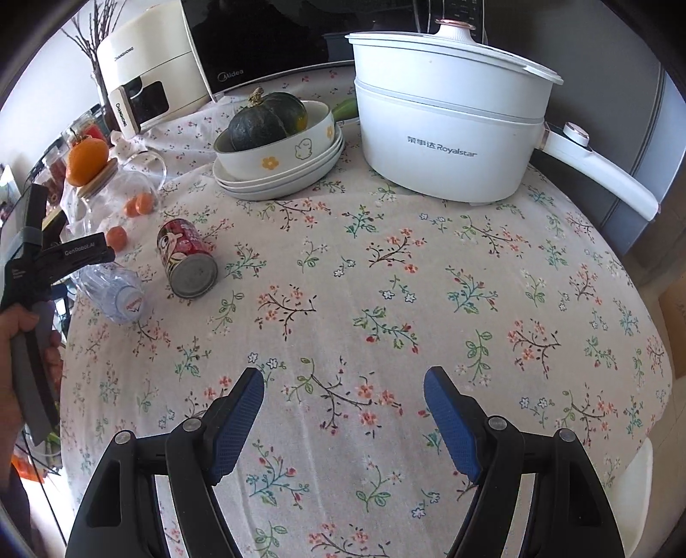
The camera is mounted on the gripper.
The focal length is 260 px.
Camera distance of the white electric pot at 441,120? 0.18 metres
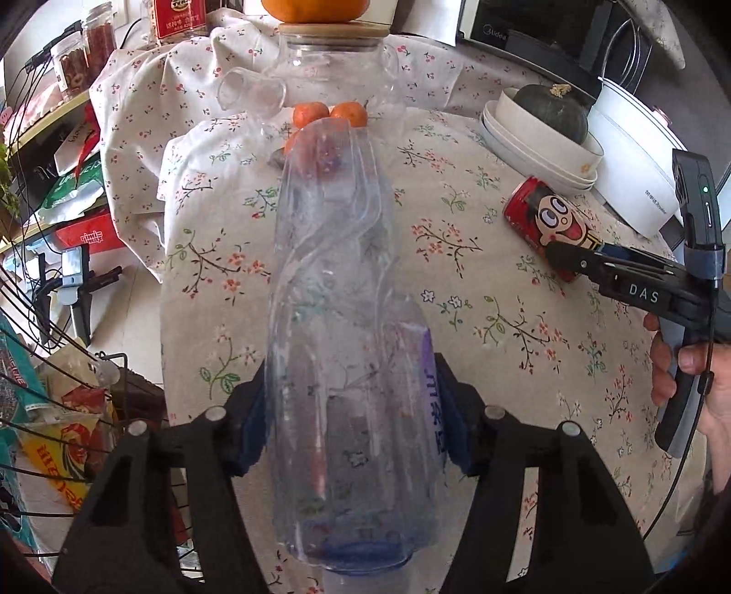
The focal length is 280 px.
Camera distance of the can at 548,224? 0.17 metres
